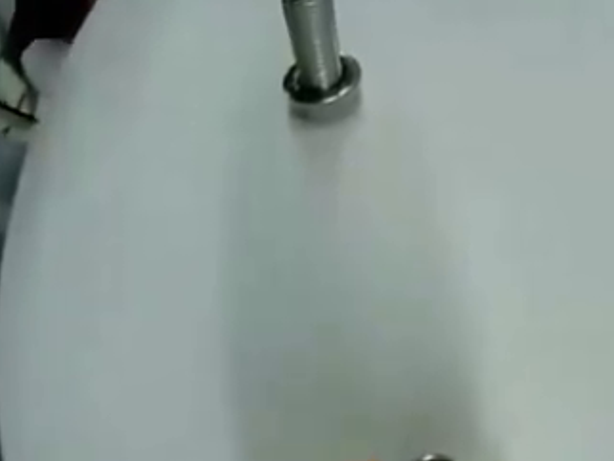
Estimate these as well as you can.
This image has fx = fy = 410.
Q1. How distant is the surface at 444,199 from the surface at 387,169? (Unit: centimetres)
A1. 2.8 cm.

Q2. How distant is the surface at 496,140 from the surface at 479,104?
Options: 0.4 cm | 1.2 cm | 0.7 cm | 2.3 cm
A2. 2.3 cm

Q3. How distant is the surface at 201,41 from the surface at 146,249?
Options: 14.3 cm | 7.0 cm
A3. 14.3 cm

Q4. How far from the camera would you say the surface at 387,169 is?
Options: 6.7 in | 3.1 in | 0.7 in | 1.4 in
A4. 6.7 in

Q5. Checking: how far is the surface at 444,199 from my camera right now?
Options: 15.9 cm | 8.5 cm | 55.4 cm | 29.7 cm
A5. 15.9 cm

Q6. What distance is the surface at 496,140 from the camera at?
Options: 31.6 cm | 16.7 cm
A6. 16.7 cm

